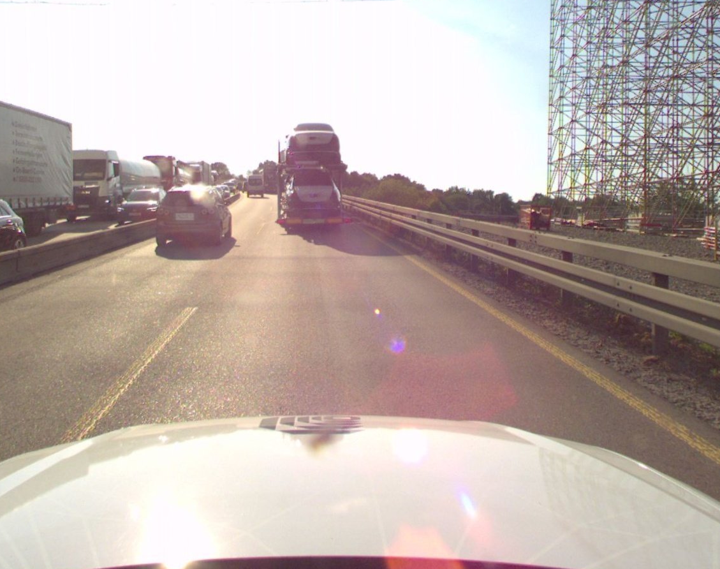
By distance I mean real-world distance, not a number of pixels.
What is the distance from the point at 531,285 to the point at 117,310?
618 centimetres

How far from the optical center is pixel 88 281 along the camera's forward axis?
33.0 ft

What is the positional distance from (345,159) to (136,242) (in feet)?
25.4

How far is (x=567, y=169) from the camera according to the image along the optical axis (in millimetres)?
42358

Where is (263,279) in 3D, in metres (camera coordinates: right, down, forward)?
(-1.65, -0.09, 10.46)

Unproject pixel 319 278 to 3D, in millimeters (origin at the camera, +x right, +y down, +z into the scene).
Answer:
(-705, -111, 10490)

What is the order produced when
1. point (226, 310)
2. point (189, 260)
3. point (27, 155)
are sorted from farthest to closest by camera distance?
point (27, 155) > point (189, 260) > point (226, 310)

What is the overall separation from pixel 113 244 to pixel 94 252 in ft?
4.58

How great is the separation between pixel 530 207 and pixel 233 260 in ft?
52.7

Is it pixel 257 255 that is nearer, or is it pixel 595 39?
pixel 257 255

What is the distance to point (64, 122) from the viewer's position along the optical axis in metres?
20.8

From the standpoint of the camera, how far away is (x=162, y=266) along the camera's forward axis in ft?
39.2

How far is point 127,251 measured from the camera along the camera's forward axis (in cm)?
1505

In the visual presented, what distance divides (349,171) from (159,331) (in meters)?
15.8

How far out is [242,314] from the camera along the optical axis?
24.6 feet

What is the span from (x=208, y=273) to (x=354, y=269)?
2696 millimetres

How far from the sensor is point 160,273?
1107cm

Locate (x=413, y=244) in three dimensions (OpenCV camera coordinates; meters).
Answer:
(1.40, -1.07, 16.72)

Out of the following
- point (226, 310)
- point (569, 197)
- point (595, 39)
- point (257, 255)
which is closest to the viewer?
point (226, 310)

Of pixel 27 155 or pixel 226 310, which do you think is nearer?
pixel 226 310

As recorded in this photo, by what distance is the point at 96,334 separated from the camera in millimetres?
6526

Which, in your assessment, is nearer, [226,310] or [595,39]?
[226,310]

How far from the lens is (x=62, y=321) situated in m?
7.05
